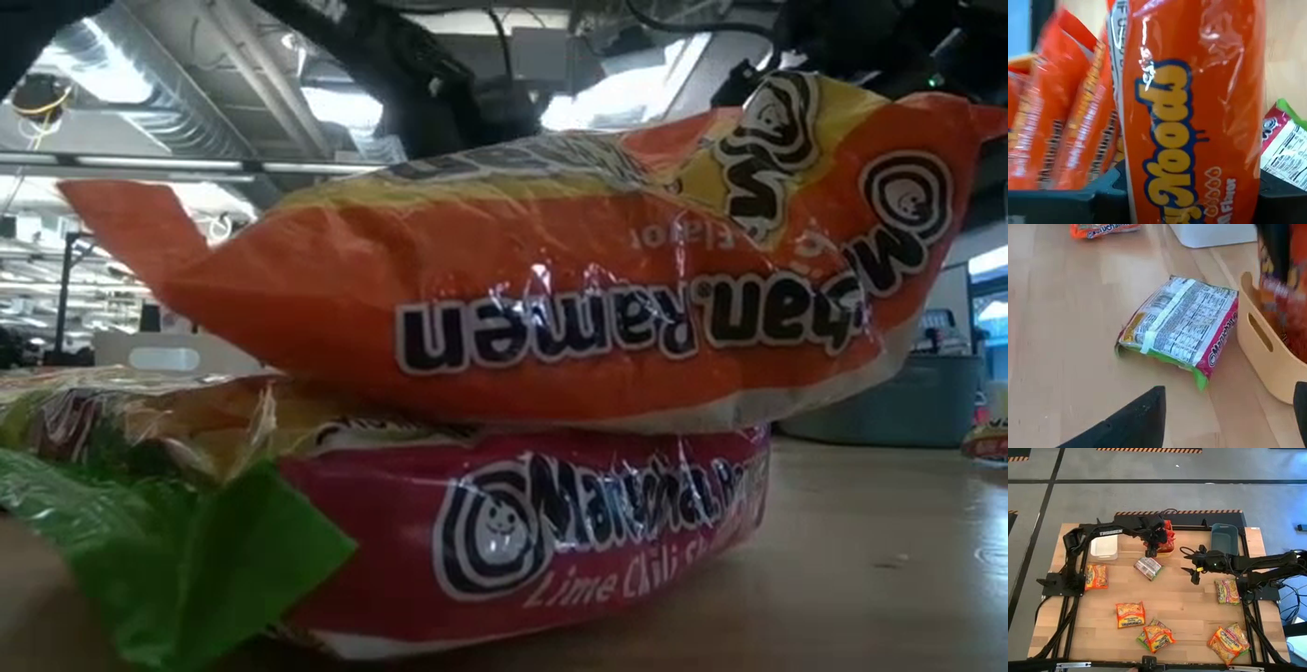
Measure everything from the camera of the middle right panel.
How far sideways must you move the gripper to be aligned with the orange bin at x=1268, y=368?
0.056 m right.
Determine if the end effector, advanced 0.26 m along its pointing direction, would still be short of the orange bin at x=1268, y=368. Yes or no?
No.
